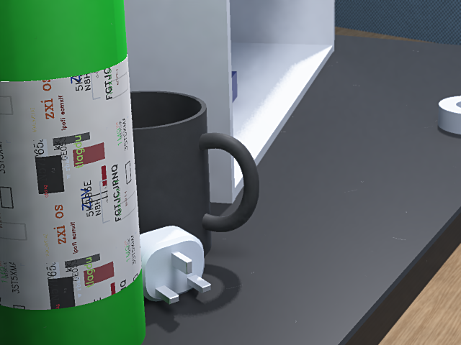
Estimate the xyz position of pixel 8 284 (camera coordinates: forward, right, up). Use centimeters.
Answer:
(46.3, -10.8, -5.5)

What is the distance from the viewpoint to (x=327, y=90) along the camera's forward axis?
984mm

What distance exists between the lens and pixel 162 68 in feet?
2.205

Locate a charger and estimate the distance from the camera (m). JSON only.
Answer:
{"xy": [171, 264], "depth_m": 0.549}

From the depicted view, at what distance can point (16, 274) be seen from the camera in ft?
1.505

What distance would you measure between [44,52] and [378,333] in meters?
0.259

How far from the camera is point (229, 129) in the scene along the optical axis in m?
0.675

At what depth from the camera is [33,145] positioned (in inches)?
17.12

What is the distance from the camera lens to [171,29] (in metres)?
0.661

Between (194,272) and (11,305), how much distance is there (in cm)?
12.8

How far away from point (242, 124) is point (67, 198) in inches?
16.38

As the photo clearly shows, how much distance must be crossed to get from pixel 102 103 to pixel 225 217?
0.571 ft

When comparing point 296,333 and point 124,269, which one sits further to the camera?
point 296,333

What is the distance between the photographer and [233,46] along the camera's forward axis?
3.790ft

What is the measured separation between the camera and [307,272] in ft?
1.919

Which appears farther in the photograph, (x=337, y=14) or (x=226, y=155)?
(x=337, y=14)

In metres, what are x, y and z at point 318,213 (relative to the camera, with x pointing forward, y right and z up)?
(0.672, 0.062, -0.029)

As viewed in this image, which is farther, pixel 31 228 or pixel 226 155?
pixel 226 155
